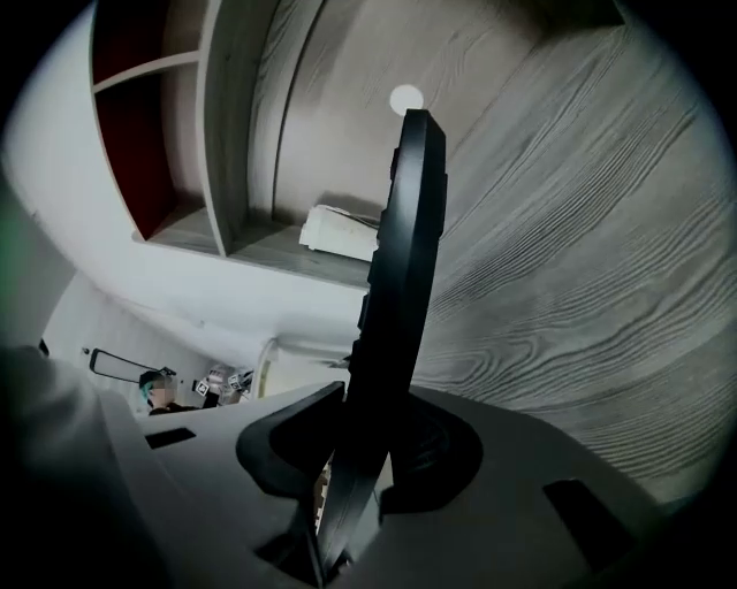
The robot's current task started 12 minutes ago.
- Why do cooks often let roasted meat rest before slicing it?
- Resting helps the meat keep more of its juices when it is cut.
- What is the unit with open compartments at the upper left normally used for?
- storing or displaying things
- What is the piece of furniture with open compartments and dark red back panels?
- shelf
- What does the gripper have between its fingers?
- a long black object
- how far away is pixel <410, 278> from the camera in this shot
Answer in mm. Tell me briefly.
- Pixel <410, 278> has a depth from the camera of 73 mm.
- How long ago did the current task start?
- 12 minutes ago
